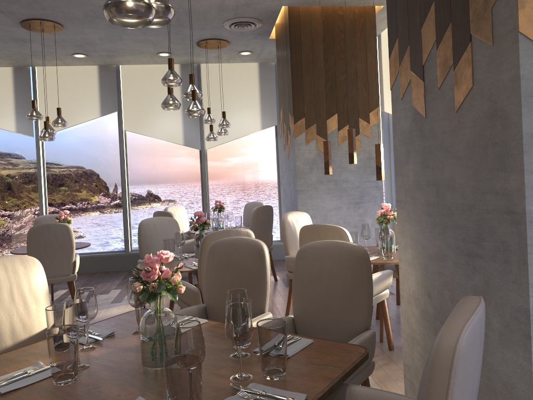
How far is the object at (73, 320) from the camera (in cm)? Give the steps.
Edge pixels: (79, 299), (79, 369)
True span ≈ 25.7 cm
Span in the image = 369 - 299 = 70 px
Focal length ≈ 460 px
Distance = focal length * true span / span in the image = 460 * 25.7 / 70 = 168.9 cm
